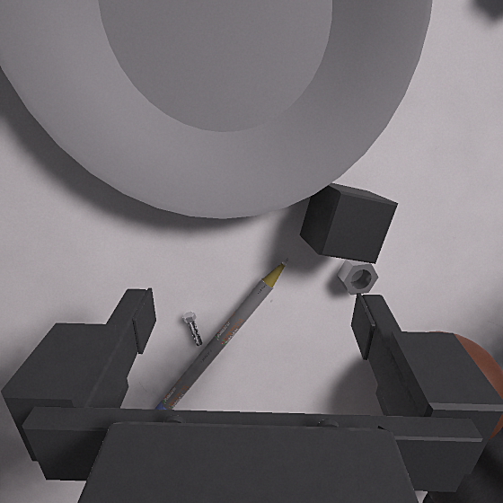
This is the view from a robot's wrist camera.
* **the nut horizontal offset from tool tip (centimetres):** 6 right
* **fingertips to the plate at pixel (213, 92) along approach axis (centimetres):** 6
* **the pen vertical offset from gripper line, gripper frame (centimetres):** 6 down
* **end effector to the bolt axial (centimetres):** 5
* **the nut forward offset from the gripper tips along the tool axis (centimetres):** 7
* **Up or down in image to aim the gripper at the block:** up
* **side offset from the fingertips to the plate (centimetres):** 2 left
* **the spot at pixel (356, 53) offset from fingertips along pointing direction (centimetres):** 7
